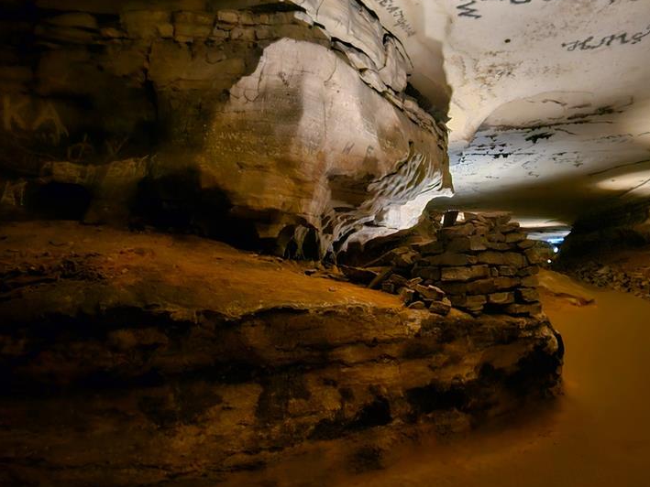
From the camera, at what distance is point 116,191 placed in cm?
380

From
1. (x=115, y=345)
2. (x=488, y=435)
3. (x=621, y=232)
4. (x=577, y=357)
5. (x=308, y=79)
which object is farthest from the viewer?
(x=621, y=232)

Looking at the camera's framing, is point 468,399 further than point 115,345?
Yes

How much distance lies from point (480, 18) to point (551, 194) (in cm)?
797

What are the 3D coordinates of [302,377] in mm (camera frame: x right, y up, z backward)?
(-139, -954, -2584)

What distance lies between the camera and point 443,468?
105 inches

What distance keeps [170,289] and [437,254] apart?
103 inches

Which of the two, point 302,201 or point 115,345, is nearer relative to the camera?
point 115,345

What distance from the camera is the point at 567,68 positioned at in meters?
4.51

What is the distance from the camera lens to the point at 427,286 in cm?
337

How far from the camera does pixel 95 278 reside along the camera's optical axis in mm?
2580

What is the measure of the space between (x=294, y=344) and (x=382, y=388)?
81 cm

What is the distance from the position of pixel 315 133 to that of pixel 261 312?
2.02 m

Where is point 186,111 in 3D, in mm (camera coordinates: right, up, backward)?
(-1336, 1318, -3742)

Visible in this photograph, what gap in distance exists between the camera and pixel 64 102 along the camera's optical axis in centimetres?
395

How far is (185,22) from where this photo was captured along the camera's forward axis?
385 cm

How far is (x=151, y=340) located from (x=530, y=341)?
342cm

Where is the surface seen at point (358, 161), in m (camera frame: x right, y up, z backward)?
(0.42, 0.97, -4.19)

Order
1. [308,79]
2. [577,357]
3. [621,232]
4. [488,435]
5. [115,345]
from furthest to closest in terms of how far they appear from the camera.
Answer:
[621,232], [577,357], [308,79], [488,435], [115,345]

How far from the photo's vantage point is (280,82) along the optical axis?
3648 mm

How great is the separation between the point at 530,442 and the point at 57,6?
6.11 m

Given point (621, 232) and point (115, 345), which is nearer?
point (115, 345)

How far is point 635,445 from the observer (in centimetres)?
284
